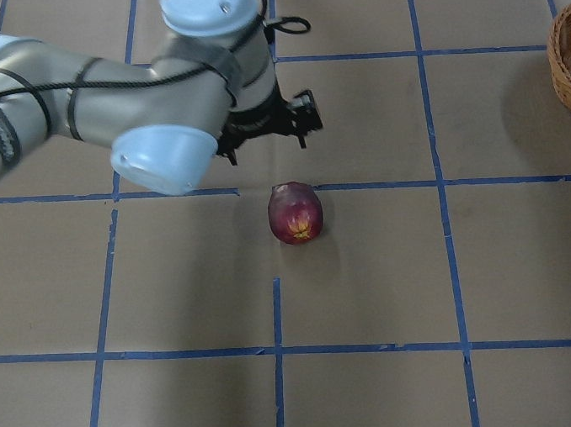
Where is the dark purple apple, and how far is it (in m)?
(296, 213), 0.790 m
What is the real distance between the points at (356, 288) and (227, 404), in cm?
23.2
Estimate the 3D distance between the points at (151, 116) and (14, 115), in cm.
10.0
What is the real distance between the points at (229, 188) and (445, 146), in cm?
33.6
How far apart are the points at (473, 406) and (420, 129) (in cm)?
40.8
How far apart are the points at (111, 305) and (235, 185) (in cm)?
25.1
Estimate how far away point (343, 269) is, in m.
0.83
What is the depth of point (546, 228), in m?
0.83
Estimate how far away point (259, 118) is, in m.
0.62
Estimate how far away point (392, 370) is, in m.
0.77
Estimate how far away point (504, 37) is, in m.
0.98
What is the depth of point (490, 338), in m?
0.78
